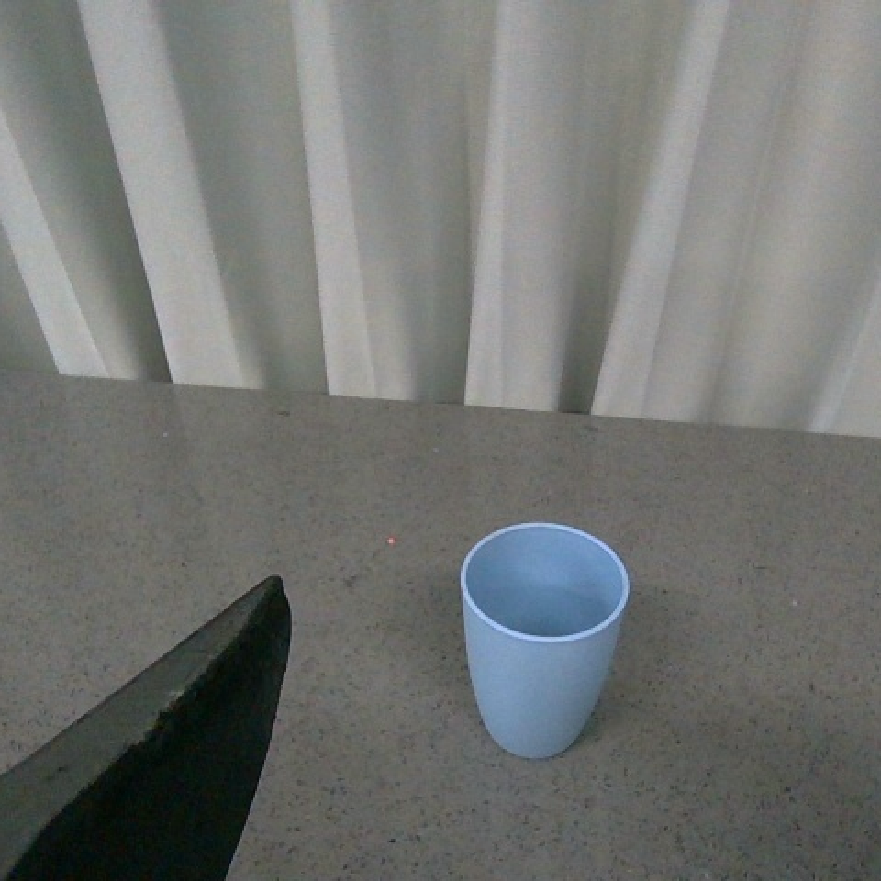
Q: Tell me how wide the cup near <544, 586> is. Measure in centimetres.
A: ~6.6 centimetres
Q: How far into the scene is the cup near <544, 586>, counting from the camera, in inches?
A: ~15.2 inches
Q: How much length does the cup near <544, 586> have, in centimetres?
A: ~11.5 centimetres
